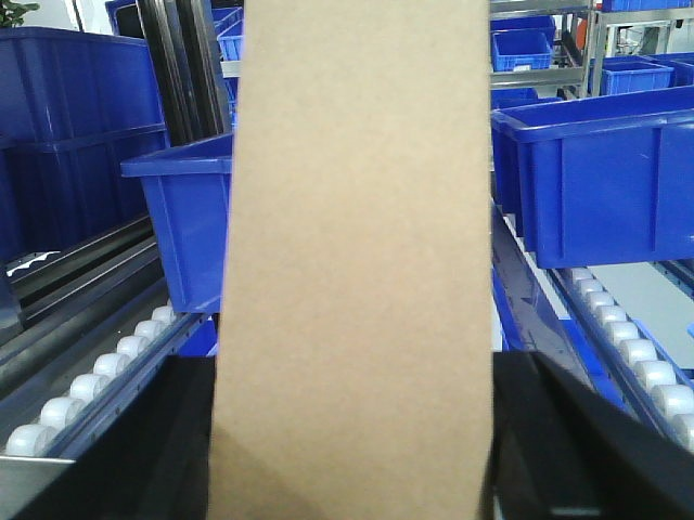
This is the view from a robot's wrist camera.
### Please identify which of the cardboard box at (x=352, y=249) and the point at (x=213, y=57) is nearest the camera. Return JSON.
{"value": "cardboard box at (x=352, y=249)"}

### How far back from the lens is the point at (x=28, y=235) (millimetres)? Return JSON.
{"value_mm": 822}

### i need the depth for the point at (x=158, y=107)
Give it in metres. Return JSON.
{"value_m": 0.967}

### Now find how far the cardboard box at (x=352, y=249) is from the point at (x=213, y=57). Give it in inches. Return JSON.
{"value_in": 38.0}

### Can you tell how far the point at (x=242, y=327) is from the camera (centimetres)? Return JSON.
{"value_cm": 9.1}

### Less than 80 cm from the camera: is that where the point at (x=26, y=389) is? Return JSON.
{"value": true}

